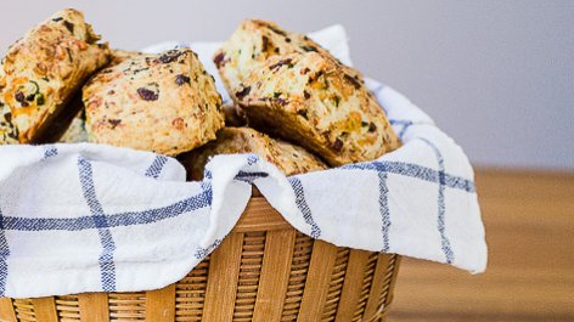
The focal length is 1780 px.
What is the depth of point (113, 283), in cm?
74.7
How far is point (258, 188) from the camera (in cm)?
74.6
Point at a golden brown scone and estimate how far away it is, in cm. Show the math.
Position in the image: (316, 108)
Edges: (247, 77), (399, 143)
Span in pixels = sqrt((399 - 247)^2 + (143 - 77)^2) = 166 px
Physical span ≈ 7.5 cm
Distance from the camera = focal length * physical span / span in pixels = 1780 * 7.5 / 166 = 80.4 cm
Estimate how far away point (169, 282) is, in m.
0.744
